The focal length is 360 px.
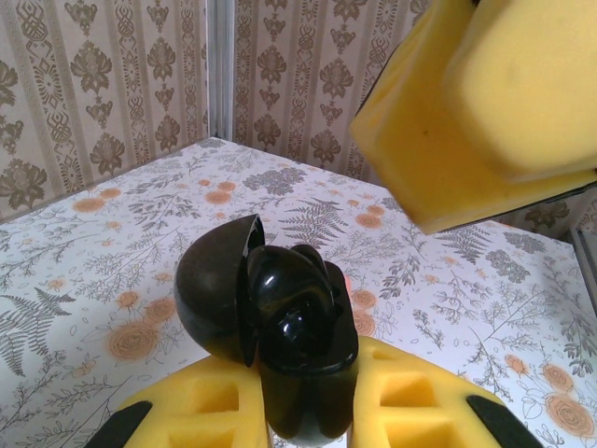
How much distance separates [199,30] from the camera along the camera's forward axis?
2.328ft

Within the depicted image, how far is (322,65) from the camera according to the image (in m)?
0.692

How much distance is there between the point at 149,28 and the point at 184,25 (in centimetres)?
8.6

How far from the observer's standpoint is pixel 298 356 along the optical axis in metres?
0.075

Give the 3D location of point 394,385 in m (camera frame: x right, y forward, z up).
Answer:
(0.019, 0.073, -0.032)

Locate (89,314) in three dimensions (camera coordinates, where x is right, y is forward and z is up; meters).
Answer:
(-0.210, 0.355, -0.088)

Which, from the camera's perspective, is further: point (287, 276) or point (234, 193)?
point (234, 193)

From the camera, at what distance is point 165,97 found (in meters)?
0.689

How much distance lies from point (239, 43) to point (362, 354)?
792 millimetres

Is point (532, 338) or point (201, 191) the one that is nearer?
point (532, 338)

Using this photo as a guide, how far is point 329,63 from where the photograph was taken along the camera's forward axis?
2.242 ft

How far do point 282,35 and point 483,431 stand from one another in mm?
760

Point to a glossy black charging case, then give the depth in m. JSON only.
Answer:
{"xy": [298, 337], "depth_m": 0.077}

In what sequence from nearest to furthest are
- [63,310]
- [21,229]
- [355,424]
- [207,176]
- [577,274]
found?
[355,424] < [63,310] < [21,229] < [577,274] < [207,176]

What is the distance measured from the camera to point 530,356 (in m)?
0.373

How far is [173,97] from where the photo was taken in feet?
2.326

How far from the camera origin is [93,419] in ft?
0.893

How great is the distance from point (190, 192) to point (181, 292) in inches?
20.82
